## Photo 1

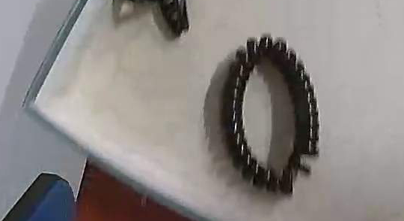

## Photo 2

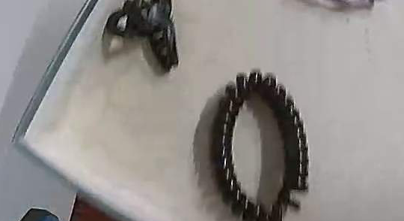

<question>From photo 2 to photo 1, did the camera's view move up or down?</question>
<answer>Down</answer>
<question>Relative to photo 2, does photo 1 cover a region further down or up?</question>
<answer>Down</answer>
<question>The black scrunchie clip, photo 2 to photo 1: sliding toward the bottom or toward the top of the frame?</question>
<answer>Toward the top</answer>
